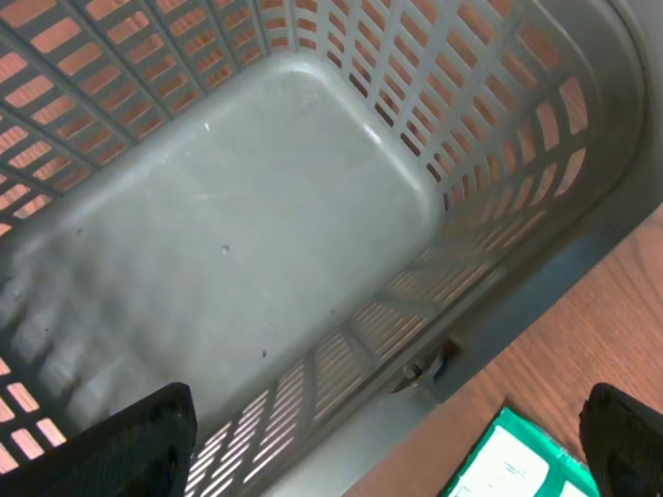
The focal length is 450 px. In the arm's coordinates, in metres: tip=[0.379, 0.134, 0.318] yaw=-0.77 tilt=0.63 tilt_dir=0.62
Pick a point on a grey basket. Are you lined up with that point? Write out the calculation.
Grey basket: at (247, 249)
Going straight down, the gripper lands at: (339, 342)
Gap right in the image ~ -0.084 m
Gap up in the image ~ 0.083 m
Image right, in the arm's axes = (cos(yaw), sin(yaw)) = (cos(-0.77), sin(-0.77)) = (0.718, -0.696)
Image up, in the arm's axes = (-sin(yaw), cos(yaw)) = (0.696, 0.718)
Move = gap right * image right + gap up * image up = -0.084 * (0.718, -0.696) + 0.083 * (0.696, 0.718) = (-0.003, 0.118) m
Goal = tip + move = (0.379, 0.134) + (-0.003, 0.118) = (0.376, 0.252) m
Distance to move = sqrt((-0.003)**2 + 0.118**2) = 0.118 m
Lined up (within 0.02 m)? 0.118 >= 0.02, so no
